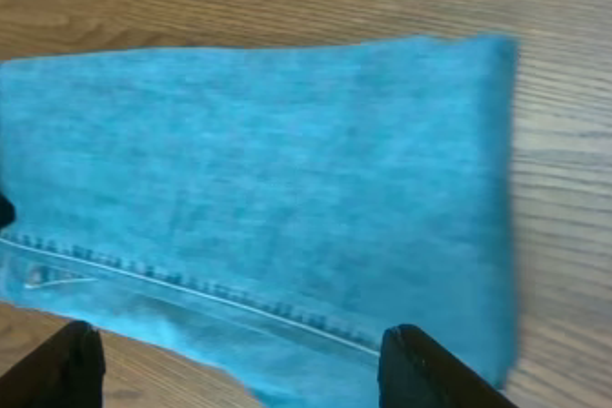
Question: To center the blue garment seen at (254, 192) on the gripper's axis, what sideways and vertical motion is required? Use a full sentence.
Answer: The alignment correction needed for the blue garment seen at (254, 192) in the gripper's frame is 0.009 m to the right and 0.149 m down.

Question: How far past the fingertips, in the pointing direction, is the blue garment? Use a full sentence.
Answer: The axial distance from the jaws to the blue garment is 0.313 m.

